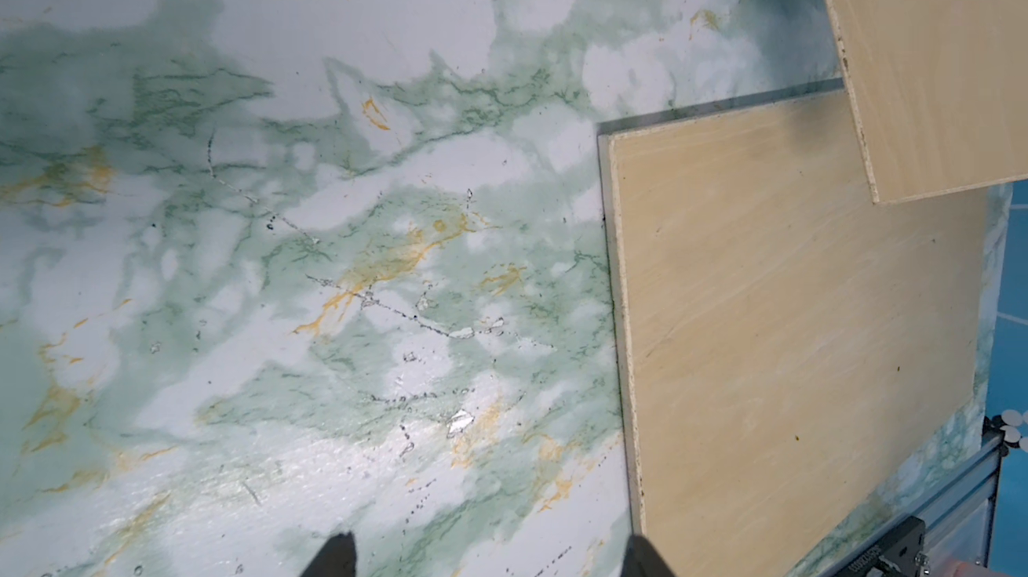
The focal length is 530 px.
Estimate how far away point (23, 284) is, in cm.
14.2
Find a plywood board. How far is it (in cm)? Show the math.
Position in the image: (794, 297)
Edges: (786, 101), (824, 536)
Apparent size = √((824 - 786)² + (536 - 101)²) = 437 px
Physical size ≈ 30.1 cm
Depth = focal length × physical size / apparent size = 530 × 30.1 / 437 = 36.5 cm
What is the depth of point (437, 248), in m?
0.204
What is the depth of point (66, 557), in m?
0.155
